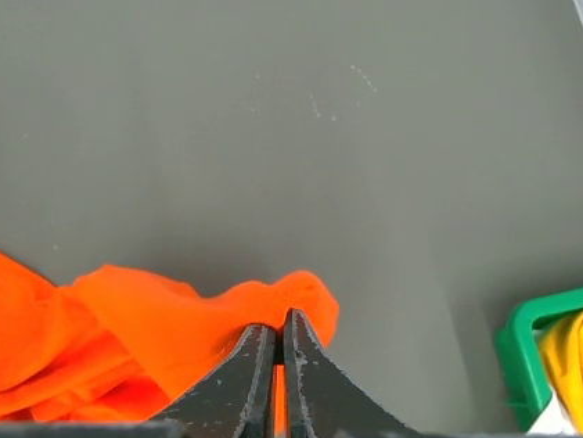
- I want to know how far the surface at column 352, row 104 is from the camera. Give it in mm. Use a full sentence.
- Along the camera's viewing axis, the surface at column 352, row 104 is 431 mm out.
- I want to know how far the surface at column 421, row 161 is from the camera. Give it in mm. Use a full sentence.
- Along the camera's viewing axis, the surface at column 421, row 161 is 424 mm out.
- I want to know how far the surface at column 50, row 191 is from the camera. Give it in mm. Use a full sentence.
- Along the camera's viewing axis, the surface at column 50, row 191 is 385 mm out.
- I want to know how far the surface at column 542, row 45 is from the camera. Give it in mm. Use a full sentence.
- Along the camera's viewing axis, the surface at column 542, row 45 is 470 mm out.
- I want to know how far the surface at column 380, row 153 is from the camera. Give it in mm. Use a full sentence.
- Along the camera's viewing axis, the surface at column 380, row 153 is 422 mm out.
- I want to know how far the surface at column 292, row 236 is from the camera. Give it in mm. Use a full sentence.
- Along the camera's viewing axis, the surface at column 292, row 236 is 395 mm out.
